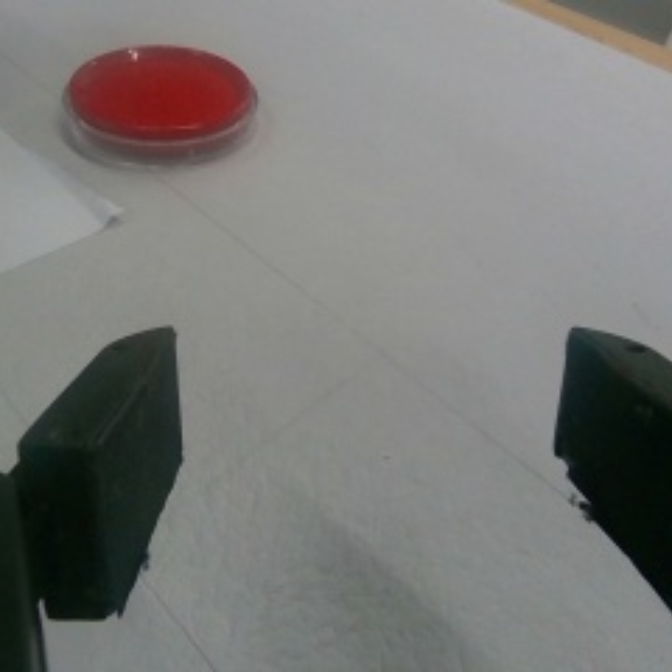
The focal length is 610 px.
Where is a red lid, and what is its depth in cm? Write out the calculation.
Pixel: (149, 93)
Edges: (68, 93), (253, 93)
Apparent size = 253 - 68 = 185 px
True size ≈ 7.5 cm
Depth = focal length * true size / apparent size = 610 * 7.5 / 185 = 24.7 cm
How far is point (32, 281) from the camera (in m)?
0.194
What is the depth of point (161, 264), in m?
0.205
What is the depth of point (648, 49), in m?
0.417
